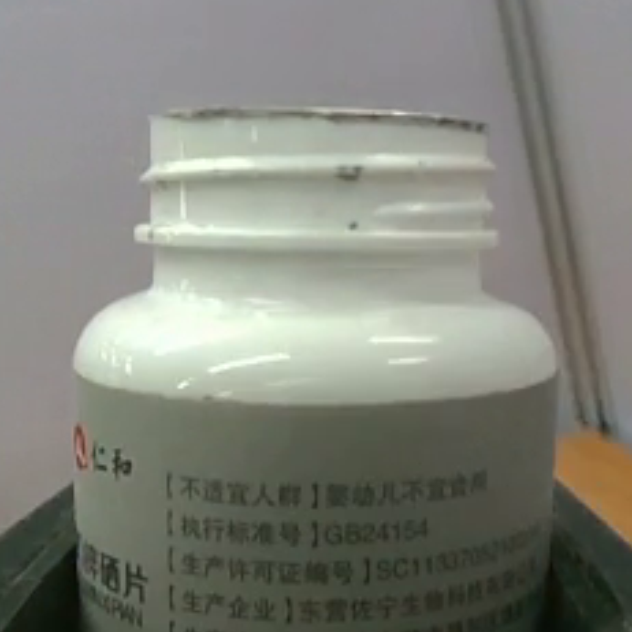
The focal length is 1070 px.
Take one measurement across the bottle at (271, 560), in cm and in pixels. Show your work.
True span ~ 4.5 cm
Edges: (80, 560), (545, 560)
Apparent span = 545 - 80 = 465 px
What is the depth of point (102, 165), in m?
0.89
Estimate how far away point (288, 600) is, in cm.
9.2
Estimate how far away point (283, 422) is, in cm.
9.0
